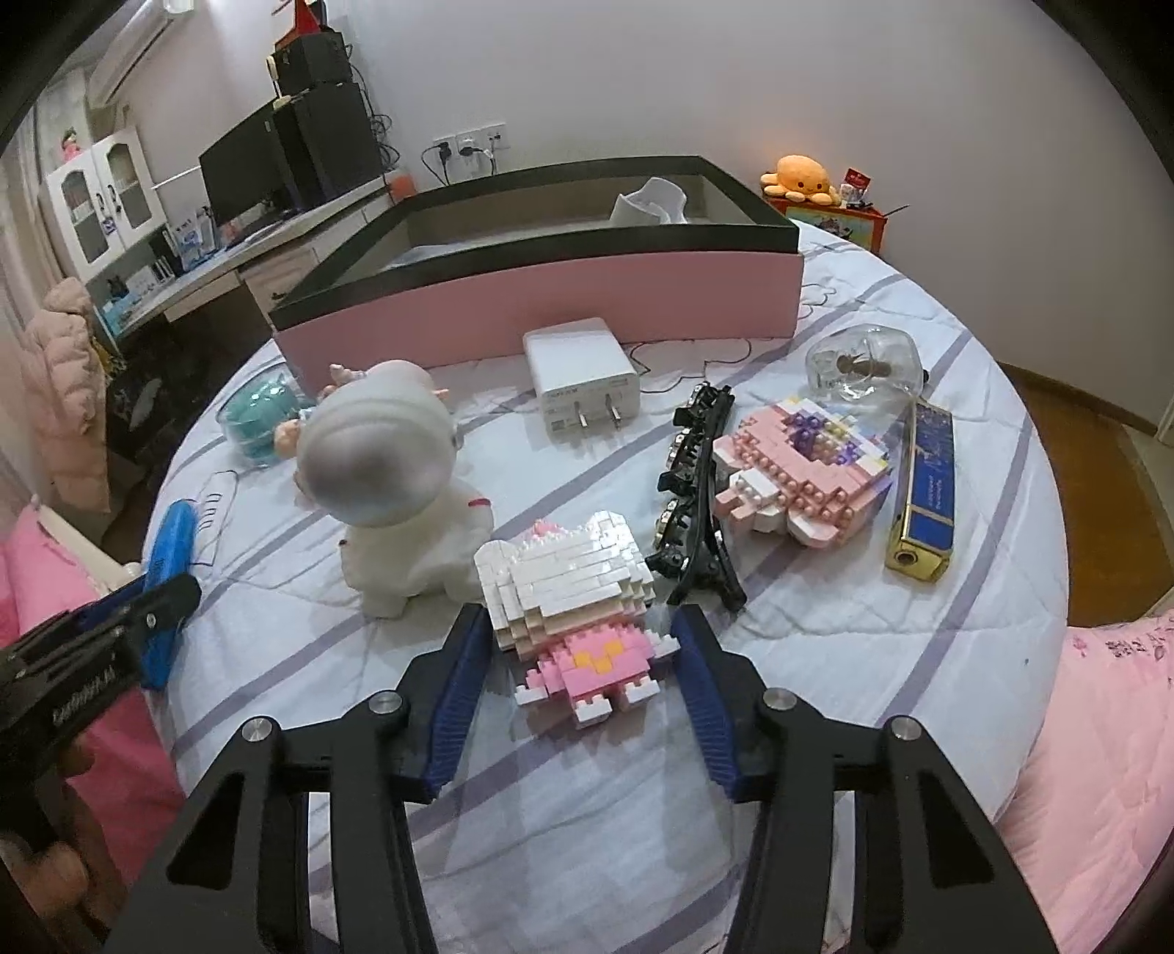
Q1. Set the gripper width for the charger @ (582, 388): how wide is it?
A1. 3.8 cm.

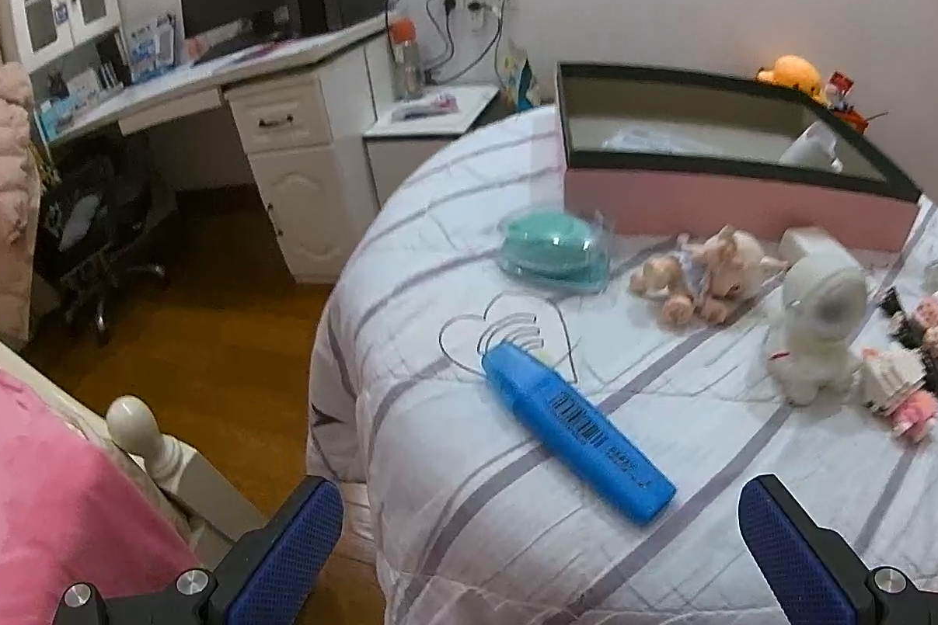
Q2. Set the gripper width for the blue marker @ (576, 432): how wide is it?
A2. 2.6 cm.

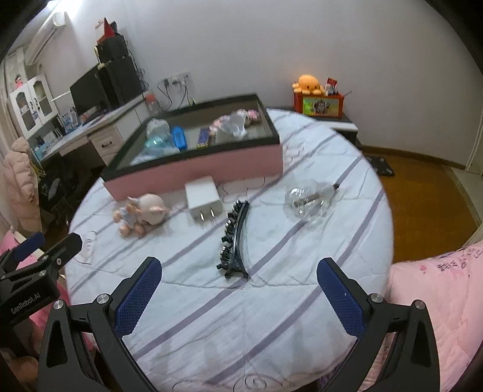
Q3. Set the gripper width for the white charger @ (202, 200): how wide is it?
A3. 4.0 cm.

